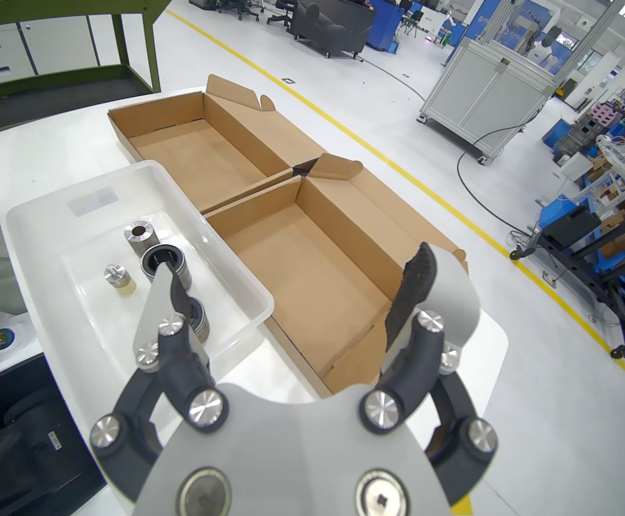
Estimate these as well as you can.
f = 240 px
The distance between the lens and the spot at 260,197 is 410 millimeters.
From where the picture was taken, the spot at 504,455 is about 874 millimeters away.
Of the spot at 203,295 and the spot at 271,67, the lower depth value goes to the spot at 203,295.
